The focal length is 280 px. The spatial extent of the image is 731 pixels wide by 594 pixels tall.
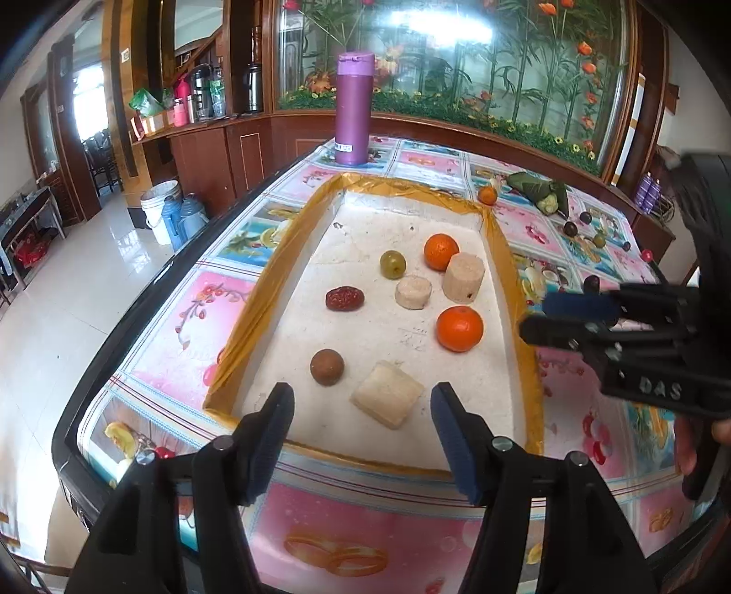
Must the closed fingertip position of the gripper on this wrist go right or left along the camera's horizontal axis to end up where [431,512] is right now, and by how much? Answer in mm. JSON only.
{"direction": "right", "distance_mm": 39}

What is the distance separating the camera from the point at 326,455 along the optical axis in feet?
0.35

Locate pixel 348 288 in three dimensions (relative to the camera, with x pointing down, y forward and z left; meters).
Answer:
(-0.020, 0.216, 0.010)

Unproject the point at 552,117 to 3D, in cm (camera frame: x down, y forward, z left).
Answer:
(-97.0, 87.5, -94.1)

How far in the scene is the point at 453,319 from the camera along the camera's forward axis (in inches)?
7.30

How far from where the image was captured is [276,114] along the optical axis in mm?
1082

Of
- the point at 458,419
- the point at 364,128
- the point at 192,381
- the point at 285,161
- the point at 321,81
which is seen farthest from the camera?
the point at 285,161

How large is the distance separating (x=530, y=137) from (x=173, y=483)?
1.54 metres

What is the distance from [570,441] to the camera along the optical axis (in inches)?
5.86

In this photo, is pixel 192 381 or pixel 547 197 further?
pixel 547 197

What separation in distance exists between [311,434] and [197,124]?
1.67 m

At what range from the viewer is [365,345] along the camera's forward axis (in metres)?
0.20

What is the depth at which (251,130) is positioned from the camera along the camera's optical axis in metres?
1.11

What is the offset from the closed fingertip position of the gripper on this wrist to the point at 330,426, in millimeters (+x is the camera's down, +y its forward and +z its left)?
(31, 27, 18)

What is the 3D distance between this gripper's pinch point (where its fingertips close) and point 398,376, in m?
0.03

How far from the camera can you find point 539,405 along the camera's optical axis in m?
0.14

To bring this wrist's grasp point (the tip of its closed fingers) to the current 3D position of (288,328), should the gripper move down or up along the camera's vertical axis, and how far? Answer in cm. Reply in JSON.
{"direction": "up", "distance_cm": 2.5}

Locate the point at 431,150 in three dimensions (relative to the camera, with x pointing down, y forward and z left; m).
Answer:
(-0.353, 0.514, -0.150)

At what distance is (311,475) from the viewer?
5.33 inches

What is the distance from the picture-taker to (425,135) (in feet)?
3.49

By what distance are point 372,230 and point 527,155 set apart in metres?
1.21

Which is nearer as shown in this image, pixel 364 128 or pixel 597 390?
pixel 597 390

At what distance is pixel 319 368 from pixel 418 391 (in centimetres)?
6.0

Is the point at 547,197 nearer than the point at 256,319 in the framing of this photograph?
No

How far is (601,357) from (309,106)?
1.48 m

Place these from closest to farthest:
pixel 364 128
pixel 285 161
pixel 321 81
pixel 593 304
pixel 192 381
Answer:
pixel 593 304 → pixel 192 381 → pixel 364 128 → pixel 321 81 → pixel 285 161

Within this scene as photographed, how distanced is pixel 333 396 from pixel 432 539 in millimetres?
107
